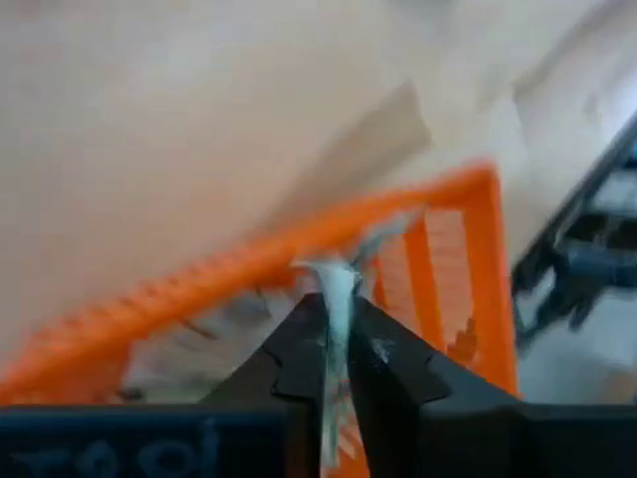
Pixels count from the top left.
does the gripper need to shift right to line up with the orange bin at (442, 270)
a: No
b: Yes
b
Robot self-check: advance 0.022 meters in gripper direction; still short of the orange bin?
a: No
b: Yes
b
